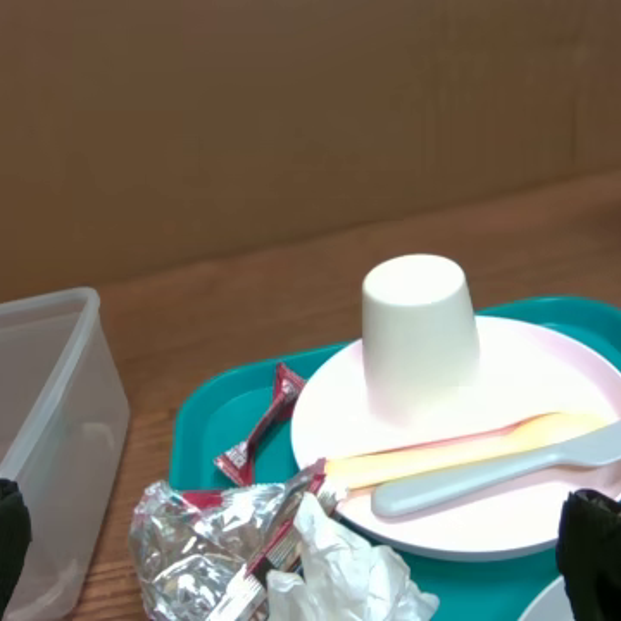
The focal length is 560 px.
Right now, the plate located at (544, 373) is 0.289 metres from the gripper tips.
